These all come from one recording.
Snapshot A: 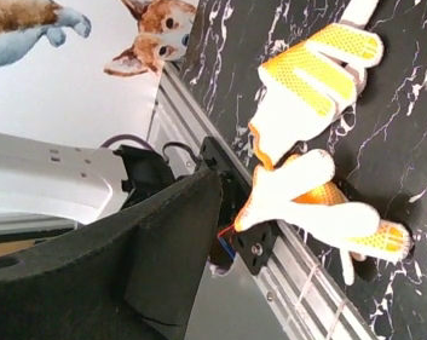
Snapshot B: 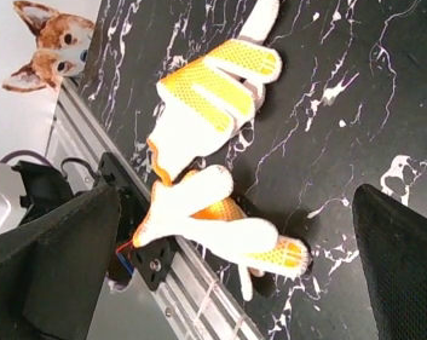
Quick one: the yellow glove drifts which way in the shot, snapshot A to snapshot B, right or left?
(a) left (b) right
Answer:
(a) left
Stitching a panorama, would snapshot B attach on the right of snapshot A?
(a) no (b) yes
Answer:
(b) yes
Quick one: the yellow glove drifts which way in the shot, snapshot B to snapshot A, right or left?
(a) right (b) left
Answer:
(a) right
